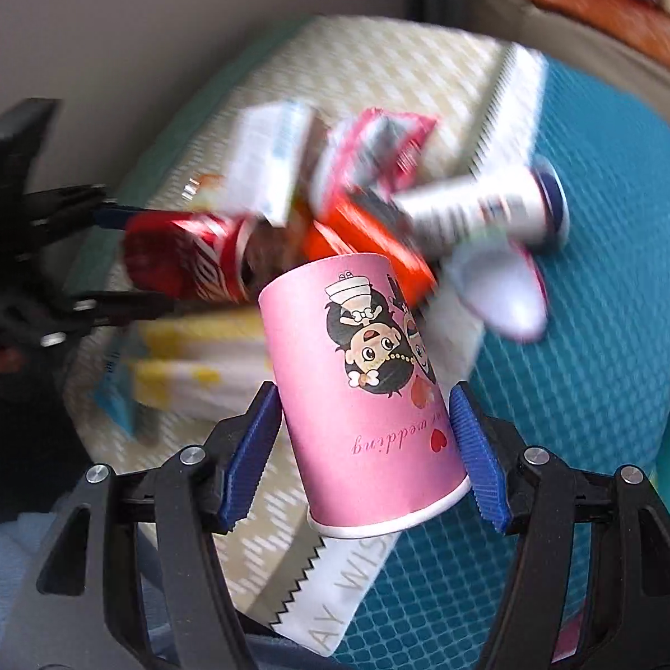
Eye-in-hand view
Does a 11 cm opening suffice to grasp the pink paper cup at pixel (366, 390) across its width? Yes
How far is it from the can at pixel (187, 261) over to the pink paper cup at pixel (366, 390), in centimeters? They're about 14.3 cm apart.
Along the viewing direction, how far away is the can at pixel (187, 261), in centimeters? 18.2 cm from the camera.
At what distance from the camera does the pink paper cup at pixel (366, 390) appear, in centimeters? The camera is 9.9 cm from the pink paper cup at pixel (366, 390).
